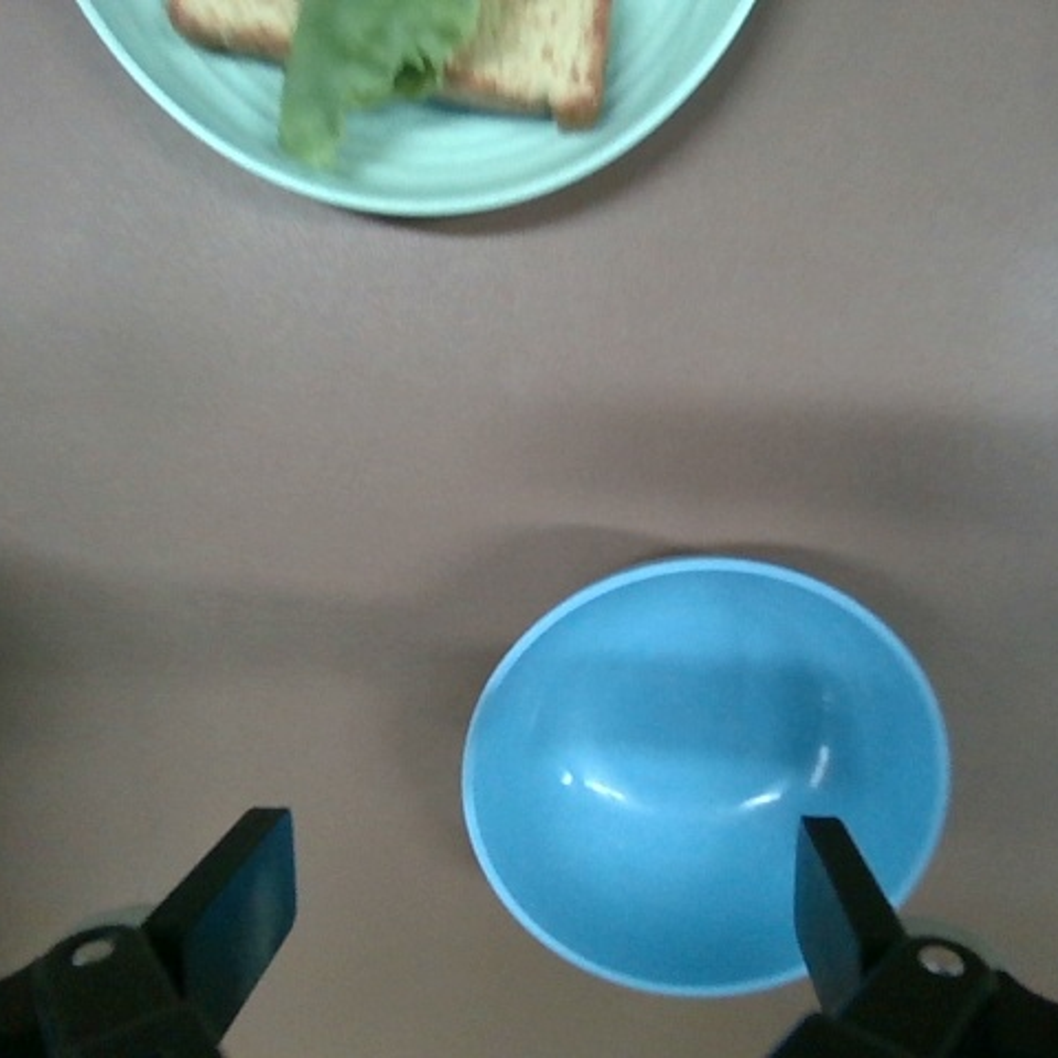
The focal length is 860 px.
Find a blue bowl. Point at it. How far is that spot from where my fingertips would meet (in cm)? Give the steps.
Where the fingertips would meet: pixel (546, 861), depth ≈ 16.4 cm
Blue bowl: pixel (697, 704), depth ≈ 28.3 cm
Forward = object depth - fingertip depth = 28.3 - 16.4 = 11.9 cm
Right of the fingertips ≈ 4.3 cm
Down from the fingertips ≈ -0.7 cm
Straight-line distance = √(forward² + right² + down²) = √(11.9² + 4.3² + (-0.7)²) = 12.7 cm
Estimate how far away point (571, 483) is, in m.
0.273
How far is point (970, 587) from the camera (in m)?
0.278
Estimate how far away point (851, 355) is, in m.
0.262
